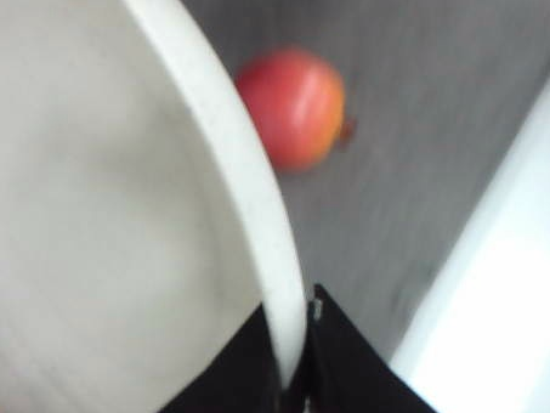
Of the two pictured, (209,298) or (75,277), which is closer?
(209,298)

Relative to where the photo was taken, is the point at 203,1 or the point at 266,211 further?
the point at 203,1

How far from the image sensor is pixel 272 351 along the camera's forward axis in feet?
0.316

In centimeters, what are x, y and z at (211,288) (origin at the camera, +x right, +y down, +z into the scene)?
(-1.6, 2.1, 14.5)

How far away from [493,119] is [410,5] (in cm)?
11.7

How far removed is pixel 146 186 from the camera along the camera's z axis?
0.145 metres

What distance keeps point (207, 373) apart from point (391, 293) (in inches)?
12.37

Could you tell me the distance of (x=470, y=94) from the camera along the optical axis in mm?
423

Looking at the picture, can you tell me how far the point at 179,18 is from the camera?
0.084m

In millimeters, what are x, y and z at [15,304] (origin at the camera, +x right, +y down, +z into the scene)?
(-93, 35, 205)

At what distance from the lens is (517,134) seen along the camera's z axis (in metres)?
0.415

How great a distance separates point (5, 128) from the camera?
167mm

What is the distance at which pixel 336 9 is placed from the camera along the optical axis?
44.1cm

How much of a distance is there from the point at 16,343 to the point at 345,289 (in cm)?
23.0

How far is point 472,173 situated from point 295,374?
34.2 centimetres

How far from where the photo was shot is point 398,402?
8.1 centimetres

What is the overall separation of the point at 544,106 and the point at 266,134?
229 millimetres

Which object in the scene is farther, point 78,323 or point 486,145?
point 486,145

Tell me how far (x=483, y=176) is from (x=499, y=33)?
0.125 m

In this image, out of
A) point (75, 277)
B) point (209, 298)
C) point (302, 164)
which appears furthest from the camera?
point (302, 164)

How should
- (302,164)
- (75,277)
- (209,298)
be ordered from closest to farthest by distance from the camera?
1. (209,298)
2. (75,277)
3. (302,164)

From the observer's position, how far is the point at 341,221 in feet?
1.311

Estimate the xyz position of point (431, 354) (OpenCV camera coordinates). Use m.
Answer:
(0.106, 0.099, 0.377)
